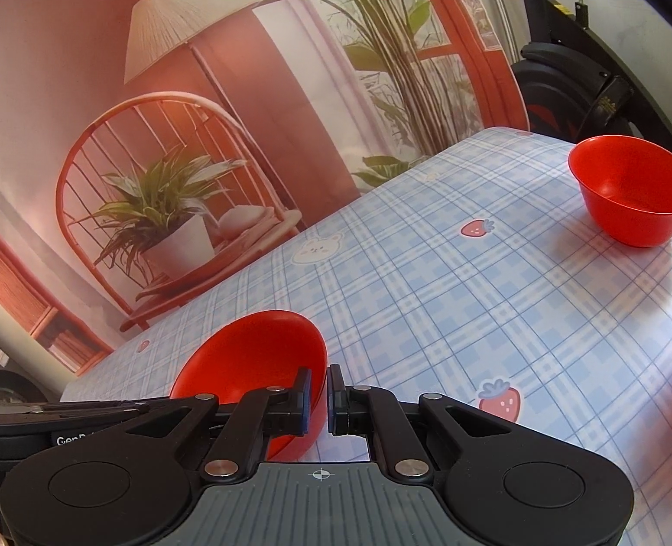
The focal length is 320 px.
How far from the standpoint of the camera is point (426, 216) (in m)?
0.315

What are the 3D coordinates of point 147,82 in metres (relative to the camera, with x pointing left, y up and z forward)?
(0.289, 0.308, 0.381)

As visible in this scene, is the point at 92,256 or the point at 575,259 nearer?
the point at 575,259

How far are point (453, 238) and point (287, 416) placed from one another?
23.2 centimetres

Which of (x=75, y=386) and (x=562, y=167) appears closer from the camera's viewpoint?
(x=562, y=167)

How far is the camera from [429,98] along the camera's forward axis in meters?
0.507

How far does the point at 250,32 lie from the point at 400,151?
336 millimetres

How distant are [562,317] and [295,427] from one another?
0.178m

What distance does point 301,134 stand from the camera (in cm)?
50.7

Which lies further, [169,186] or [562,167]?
[169,186]

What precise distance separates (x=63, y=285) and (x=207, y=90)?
0.496 meters

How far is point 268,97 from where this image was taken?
0.456 metres

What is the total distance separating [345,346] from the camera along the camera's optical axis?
9.48 inches

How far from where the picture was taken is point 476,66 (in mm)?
465

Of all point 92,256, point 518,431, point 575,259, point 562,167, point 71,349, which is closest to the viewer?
point 518,431

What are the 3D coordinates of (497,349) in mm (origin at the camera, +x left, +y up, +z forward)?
(-100, -45, 179)

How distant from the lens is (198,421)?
71mm

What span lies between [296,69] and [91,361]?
0.794 meters

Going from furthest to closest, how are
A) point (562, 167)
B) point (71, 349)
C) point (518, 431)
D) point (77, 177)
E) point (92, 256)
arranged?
point (71, 349) > point (92, 256) > point (77, 177) > point (562, 167) > point (518, 431)

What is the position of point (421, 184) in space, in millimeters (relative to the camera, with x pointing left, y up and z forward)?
(-102, 107, 370)

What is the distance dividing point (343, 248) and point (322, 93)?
30.3 centimetres

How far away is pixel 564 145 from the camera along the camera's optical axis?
30.0cm

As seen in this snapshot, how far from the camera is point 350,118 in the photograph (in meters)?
0.510
